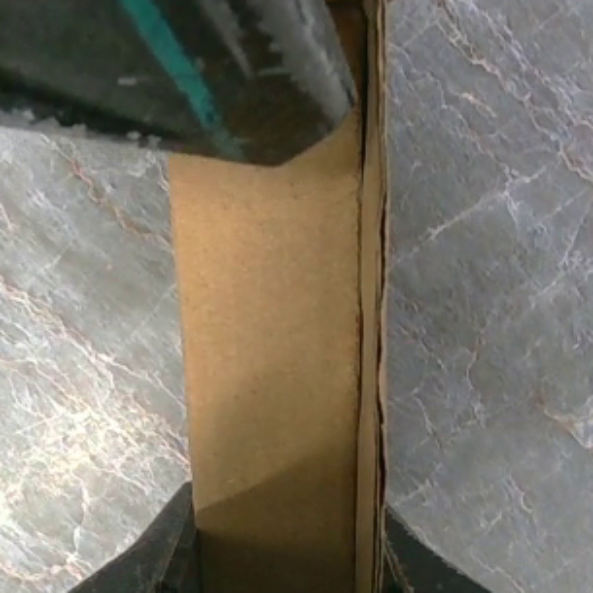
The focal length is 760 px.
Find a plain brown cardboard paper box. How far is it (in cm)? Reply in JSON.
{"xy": [279, 245], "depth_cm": 9.5}
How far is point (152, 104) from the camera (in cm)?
6.1
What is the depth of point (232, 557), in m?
0.114
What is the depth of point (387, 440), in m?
0.204
